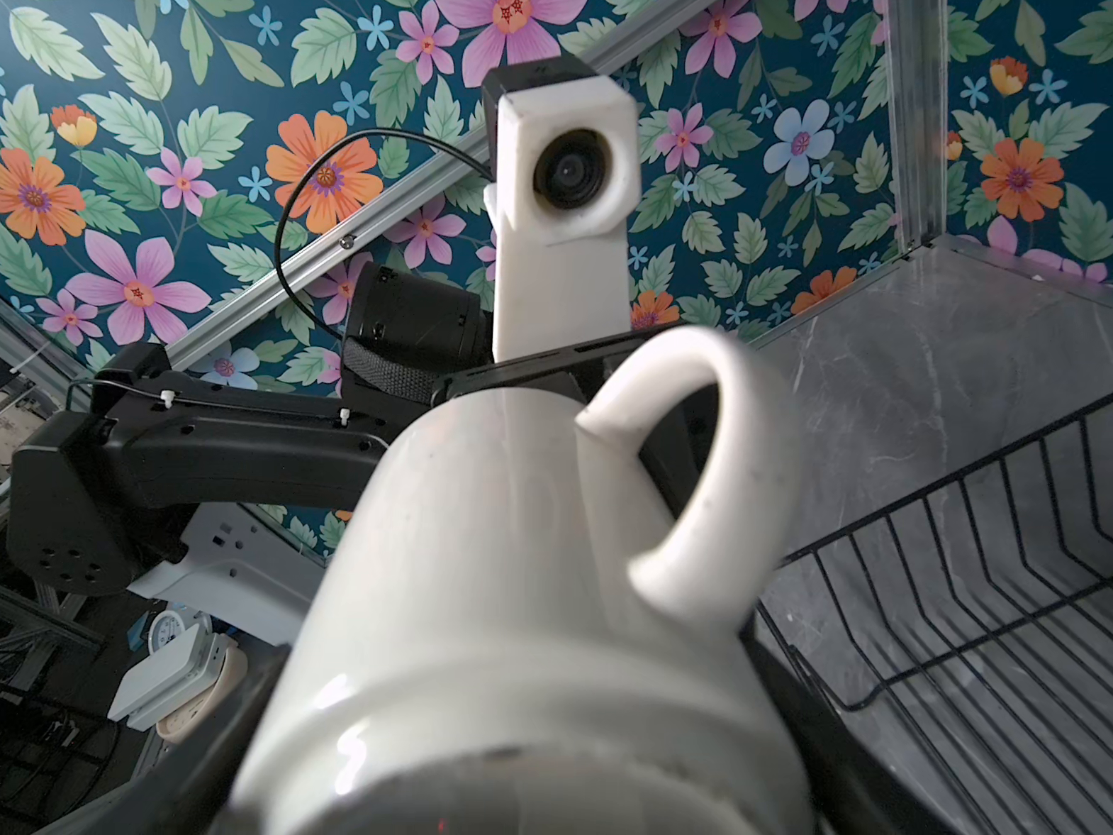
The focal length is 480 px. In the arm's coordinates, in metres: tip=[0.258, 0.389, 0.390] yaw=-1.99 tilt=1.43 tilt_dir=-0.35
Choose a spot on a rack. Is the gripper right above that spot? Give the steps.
Rack: pixel (967, 617)
Spot straight below the gripper: below the picture
Gap right in the picture ≈ 0.193 m
Gap up in the picture ≈ 0.153 m
Picture right, in the arm's axes = (cos(yaw), sin(yaw)) = (cos(-1.99), sin(-1.99)) = (-0.407, -0.913)
Picture up, in the arm's axes = (-sin(yaw), cos(yaw)) = (0.913, -0.407)
Move = gap right * picture right + gap up * picture up = 0.193 * (-0.407, -0.913) + 0.153 * (0.913, -0.407) = (0.061, -0.238) m
Goal = tip + move = (0.258, 0.389) + (0.061, -0.238) = (0.319, 0.151) m
Distance to move = sqrt(0.061^2 + (-0.238)^2) = 0.246 m
Lined up (within 0.02 m)? 0.246 >= 0.02, so no
